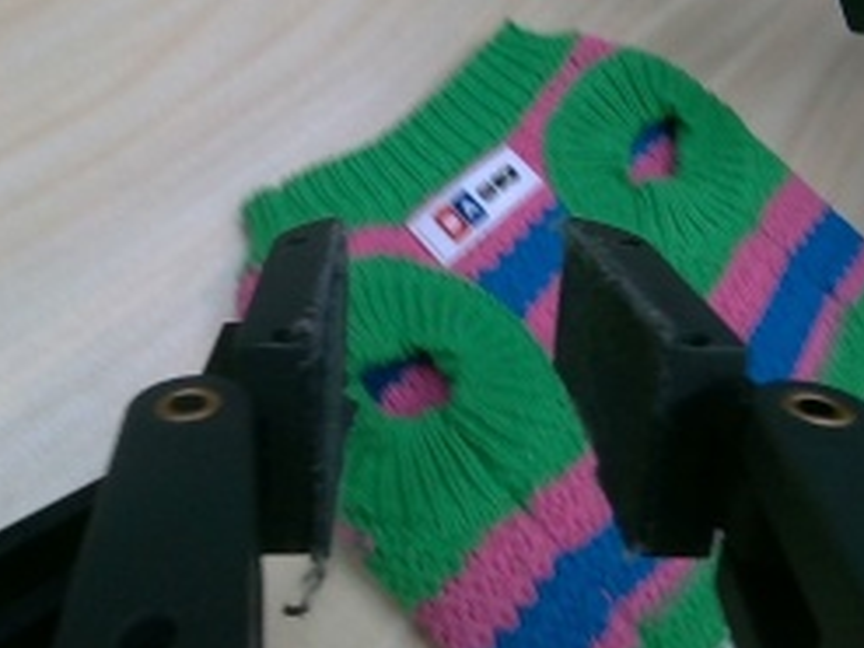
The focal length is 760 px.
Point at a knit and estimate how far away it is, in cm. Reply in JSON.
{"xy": [596, 134], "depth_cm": 21.5}
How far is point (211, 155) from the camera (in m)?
0.194
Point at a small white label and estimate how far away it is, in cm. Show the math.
Pixel: (466, 208)
Opposite edges: (456, 182), (492, 225)
Span in the image = sqrt((492 - 456)^2 + (225 - 182)^2) = 56 px
Physical span ≈ 1.4 cm
Depth = focal length * physical span / span in the image = 760 * 1.4 / 56 = 19.0 cm
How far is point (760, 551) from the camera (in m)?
0.070
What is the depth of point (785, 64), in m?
0.256
